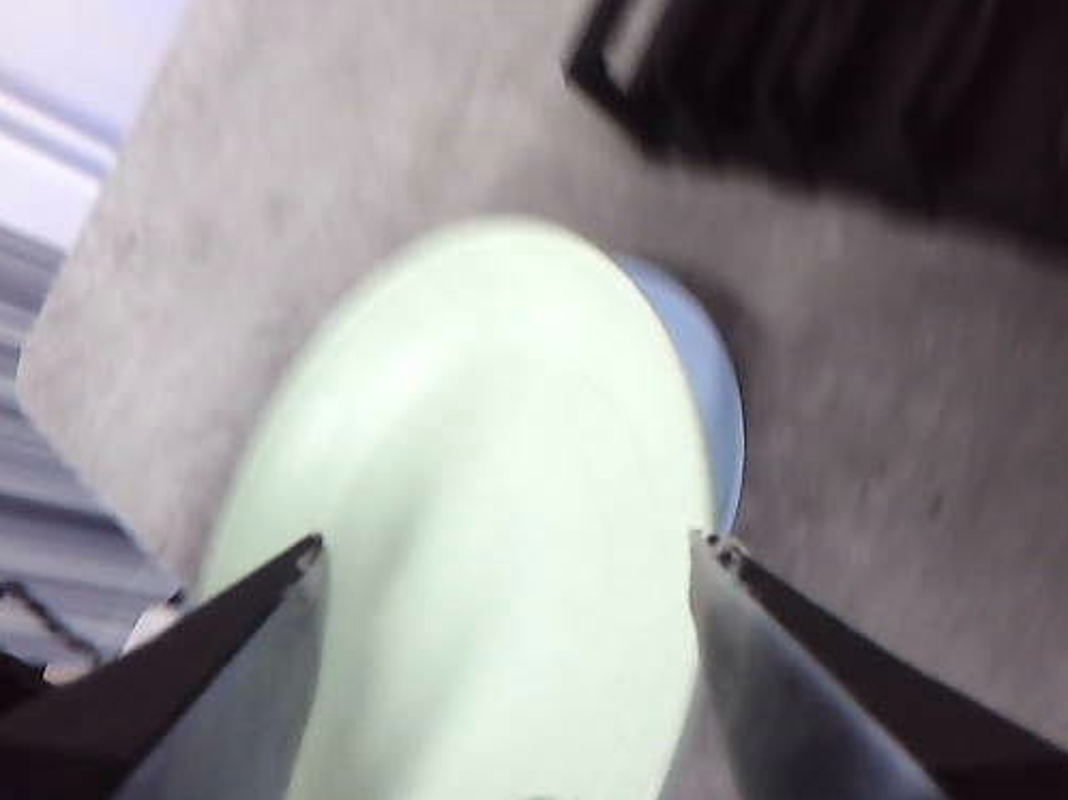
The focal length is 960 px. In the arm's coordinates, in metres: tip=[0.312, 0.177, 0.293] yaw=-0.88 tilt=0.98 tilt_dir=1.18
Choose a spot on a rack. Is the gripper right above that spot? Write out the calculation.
Rack: at (897, 35)
Where the gripper would land: (982, 735)
Offset right in the picture ≈ 0.026 m, ignoring height (the point only appears left of the landing spot because of the viewpoint)
Offset up in the picture ≈ 0.284 m
Picture right, in the arm's axes = (cos(yaw), sin(yaw)) = (cos(-0.88), sin(-0.88)) = (0.637, -0.771)
Picture up, in the arm's axes = (-sin(yaw), cos(yaw)) = (0.771, 0.637)
Move = offset right × picture right + offset up × picture up = 0.026 × (0.637, -0.771) + 0.284 × (0.771, 0.637) = (0.236, 0.161) m
Target = tip + move = (0.312, 0.177) + (0.236, 0.161) = (0.548, 0.338) m
Length of the move = √(0.236² + 0.161²) = 0.286 m
Lined up (within 0.02 m)? 0.286 ≥ 0.02, so no
